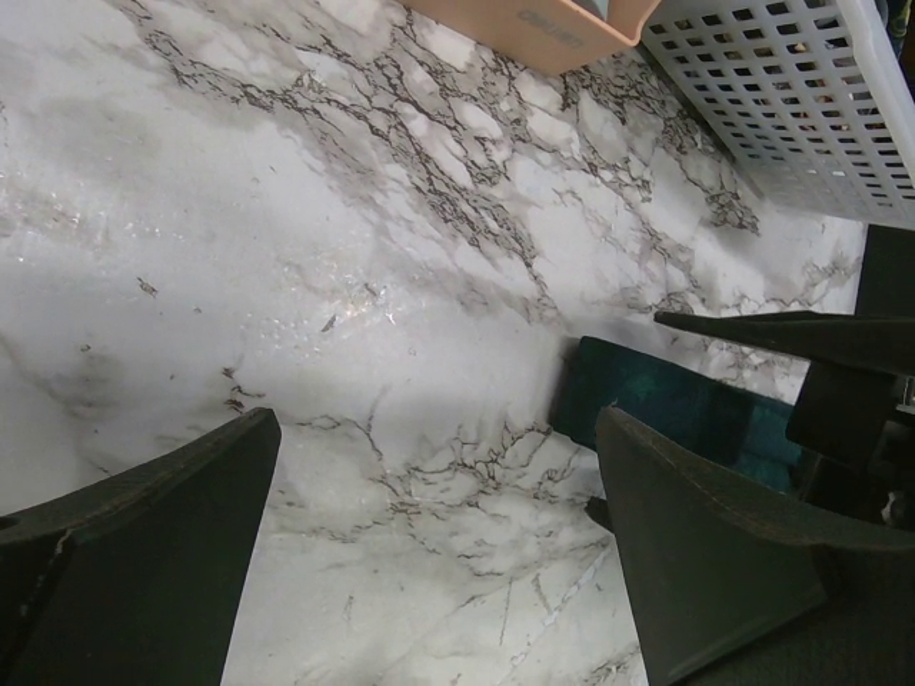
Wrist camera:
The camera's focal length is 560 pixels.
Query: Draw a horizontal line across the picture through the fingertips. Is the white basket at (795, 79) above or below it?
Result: above
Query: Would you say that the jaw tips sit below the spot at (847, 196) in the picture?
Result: yes
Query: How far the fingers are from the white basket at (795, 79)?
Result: 211 millimeters
